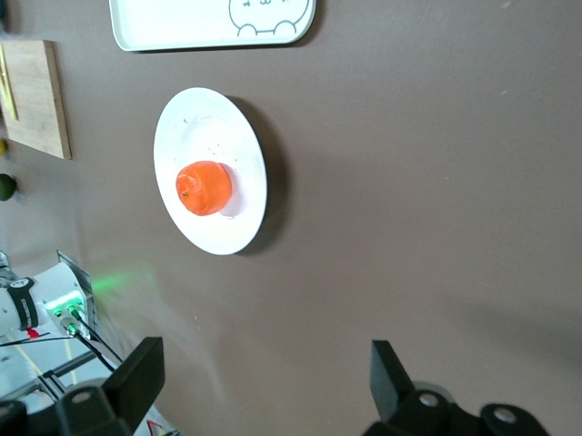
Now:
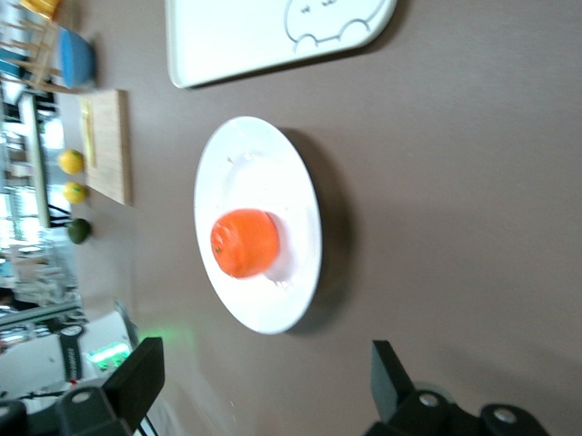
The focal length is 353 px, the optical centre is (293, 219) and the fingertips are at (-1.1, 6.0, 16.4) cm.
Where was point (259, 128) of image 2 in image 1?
[212, 97]
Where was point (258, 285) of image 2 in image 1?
[216, 220]
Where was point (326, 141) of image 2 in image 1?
[266, 109]
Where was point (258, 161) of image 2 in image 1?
[211, 122]
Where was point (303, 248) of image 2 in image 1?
[251, 190]
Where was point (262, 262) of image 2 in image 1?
[220, 202]
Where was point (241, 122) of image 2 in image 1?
[195, 91]
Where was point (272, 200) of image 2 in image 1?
[224, 154]
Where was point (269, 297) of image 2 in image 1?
[225, 228]
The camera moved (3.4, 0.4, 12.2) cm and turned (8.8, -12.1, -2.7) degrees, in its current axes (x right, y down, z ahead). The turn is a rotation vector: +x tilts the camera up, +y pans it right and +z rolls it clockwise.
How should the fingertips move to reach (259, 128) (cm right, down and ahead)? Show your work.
Match in image 1: (212, 97)
Lens distortion: small
Corrected for the turn = (212, 97) rotated by (-8.8, 12.1, 2.7) degrees = (294, 156)
Parallax in x = 294 - 259 = 35 px
Pixels from centre = 294 - 293 = 1 px
Depth = (focal length × move right - pixels from centre × move ahead) / parallax = (353 × 3.4 - 1 × 12.2) / 35 = (1200.2 - 12.2) / 35 = 1188 / 35 = 33.9 cm
Right of the camera = (x - centre x) × depth / focal length = (259 - 293) × 33.9 / 353 = -3.3 cm
Down from the camera = (y - centre y) × depth / focal length = (128 - 219) × 33.9 / 353 = -8.7 cm
From the fingertips = (right, down, depth) - fingertips = (-3.3, -8.7, 33.9) - (-1.1, 6.0, 16.4) = (-2.2, -14.7, 17.5) cm
Between the fingers? no
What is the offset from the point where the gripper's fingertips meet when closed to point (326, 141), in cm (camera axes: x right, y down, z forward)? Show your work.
Match in image 1: (266, 109)
Lens distortion: small
Corrected for the turn = (266, 109) rotated by (-8.8, 12.1, 2.7) degrees = (344, 166)
Parallax in y = 166 - 141 = 25 px
Pixels from centre = 166 - 219 = -53 px
Depth = (focal length × move down - pixels from centre × move ahead) / parallax = (353 × 0.4 - (-53) × 12.2) / 25 = (141.2 - (-646.6)) / 25 = 787.8 / 25 = 31.5 cm
Right of the camera = (x - centre x) × depth / focal length = (326 - 293) × 31.5 / 353 = 2.9 cm
Down from the camera = (y - centre y) × depth / focal length = (141 - 219) × 31.5 / 353 = -7.0 cm
From the fingertips = (right, down, depth) - fingertips = (2.9, -7.0, 31.5) - (-1.1, 6.0, 16.4) = (4.0, -13.0, 15.1) cm
Between the fingers? no
